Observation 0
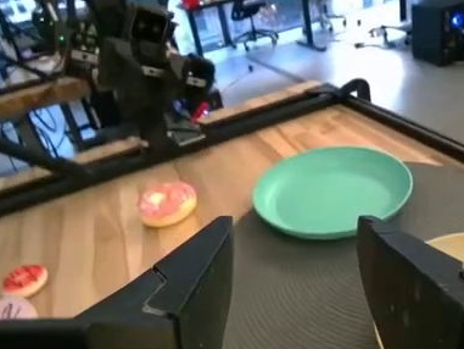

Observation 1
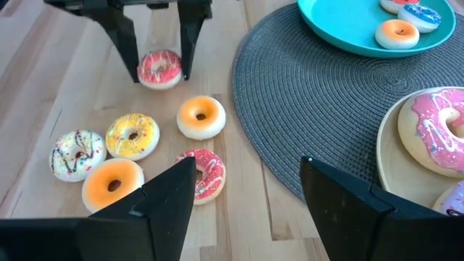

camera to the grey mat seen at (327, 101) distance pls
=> 26 centimeters
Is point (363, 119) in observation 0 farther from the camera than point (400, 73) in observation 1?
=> yes
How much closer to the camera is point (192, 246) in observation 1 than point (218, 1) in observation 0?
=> 388 centimeters
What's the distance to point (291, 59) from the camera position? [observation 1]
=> 29 centimeters
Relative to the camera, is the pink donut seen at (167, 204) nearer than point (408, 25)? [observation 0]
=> yes
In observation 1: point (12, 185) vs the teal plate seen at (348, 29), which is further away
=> the teal plate seen at (348, 29)
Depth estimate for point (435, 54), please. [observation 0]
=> 326 centimeters
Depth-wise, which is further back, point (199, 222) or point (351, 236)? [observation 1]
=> point (199, 222)
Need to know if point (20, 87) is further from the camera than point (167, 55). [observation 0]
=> yes
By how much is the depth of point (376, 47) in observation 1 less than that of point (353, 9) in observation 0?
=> 424 centimeters
